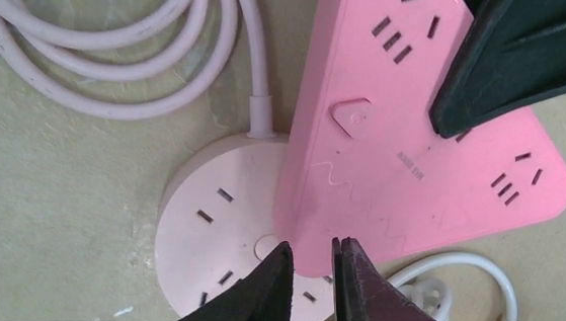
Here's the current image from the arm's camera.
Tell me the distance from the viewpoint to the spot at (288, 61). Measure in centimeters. 21.4 cm
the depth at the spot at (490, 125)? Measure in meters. 0.169 m
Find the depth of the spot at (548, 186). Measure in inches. 7.3 in
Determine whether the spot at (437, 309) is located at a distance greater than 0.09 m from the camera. Yes
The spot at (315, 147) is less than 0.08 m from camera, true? No
